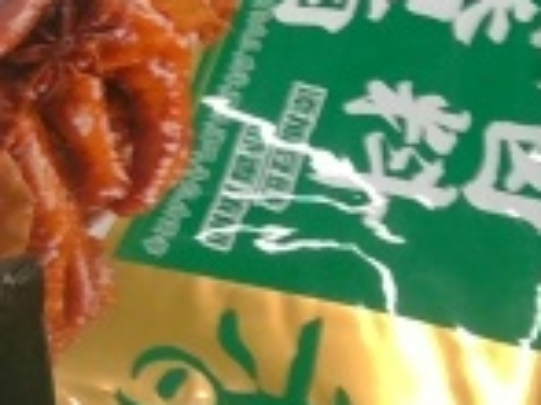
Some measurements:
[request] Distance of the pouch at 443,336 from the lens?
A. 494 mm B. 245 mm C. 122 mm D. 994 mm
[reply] C
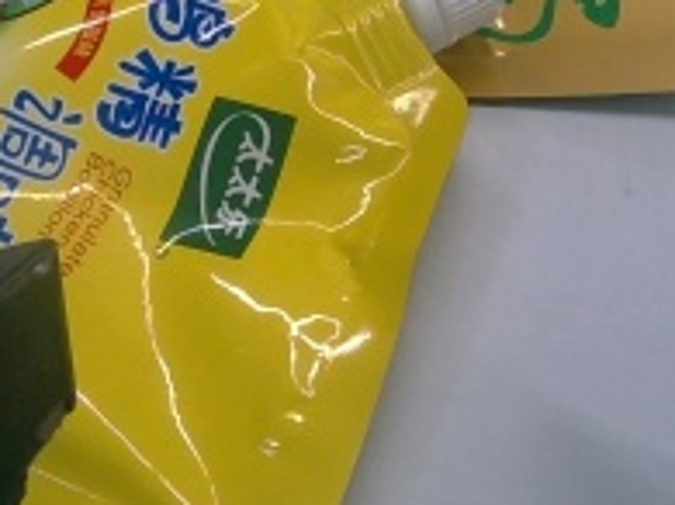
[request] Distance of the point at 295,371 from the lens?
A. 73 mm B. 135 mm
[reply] B
